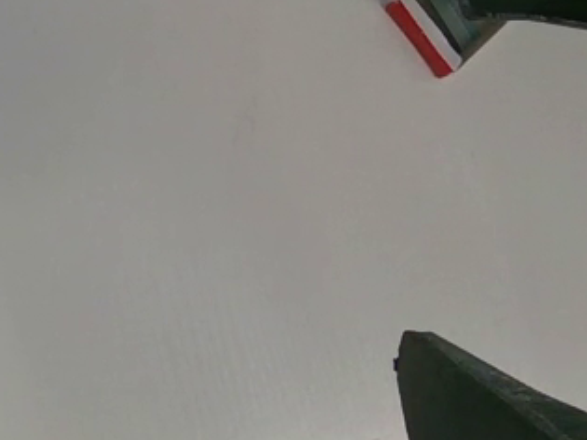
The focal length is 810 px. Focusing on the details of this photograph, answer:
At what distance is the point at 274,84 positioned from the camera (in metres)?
0.316

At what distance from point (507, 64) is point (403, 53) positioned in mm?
49

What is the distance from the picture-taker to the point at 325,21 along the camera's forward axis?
0.326m

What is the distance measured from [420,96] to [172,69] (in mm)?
104

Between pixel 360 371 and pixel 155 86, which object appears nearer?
pixel 155 86

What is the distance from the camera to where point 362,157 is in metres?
0.328

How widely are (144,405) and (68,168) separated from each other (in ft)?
0.296

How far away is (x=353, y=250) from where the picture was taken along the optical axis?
1.061 ft

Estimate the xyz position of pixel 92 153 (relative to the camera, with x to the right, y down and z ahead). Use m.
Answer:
(-0.073, -0.024, 0.286)

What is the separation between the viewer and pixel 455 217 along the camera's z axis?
34.2 cm

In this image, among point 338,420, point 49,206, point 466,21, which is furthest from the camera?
point 466,21

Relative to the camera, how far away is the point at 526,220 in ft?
1.166

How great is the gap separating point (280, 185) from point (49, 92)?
0.307ft

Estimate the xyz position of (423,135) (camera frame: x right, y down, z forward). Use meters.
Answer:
(0.051, -0.034, 0.339)

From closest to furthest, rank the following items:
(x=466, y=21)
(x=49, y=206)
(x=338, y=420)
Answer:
(x=49, y=206)
(x=338, y=420)
(x=466, y=21)

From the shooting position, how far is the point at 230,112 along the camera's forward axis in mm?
308

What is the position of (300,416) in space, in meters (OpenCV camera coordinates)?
(0.002, 0.076, 0.309)

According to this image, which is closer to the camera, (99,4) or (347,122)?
(99,4)

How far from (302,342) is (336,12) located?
0.131 meters

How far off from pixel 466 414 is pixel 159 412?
7.41 inches

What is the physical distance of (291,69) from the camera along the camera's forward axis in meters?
0.319

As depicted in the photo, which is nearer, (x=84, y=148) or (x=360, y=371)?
(x=84, y=148)

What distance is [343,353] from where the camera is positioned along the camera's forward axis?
318 millimetres
